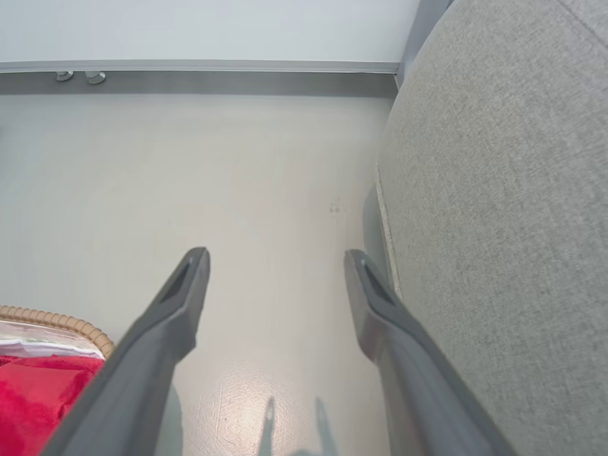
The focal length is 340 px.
Need to know if the point at (x=99, y=224) is further from the camera than the point at (x=474, y=310).
Options: No | Yes

Yes

Between the point at (x=448, y=247) and the point at (x=292, y=412), how far is it?
Options: 527 mm | 248 mm | 117 mm

248 mm

Give the depth of the point at (x=509, y=309) relative to the camera.
Options: 101 mm | 304 mm | 175 mm

175 mm

What is the depth value of the point at (x=256, y=416)?
Options: 1366 mm | 353 mm | 695 mm

353 mm

How far into the scene is the point at (x=107, y=49), counting from the camera?
Options: 321 mm | 524 mm

524 mm

how much deeper in the frame is the point at (x=292, y=412) than the point at (x=448, y=247)
Options: 130 mm | 200 mm

130 mm

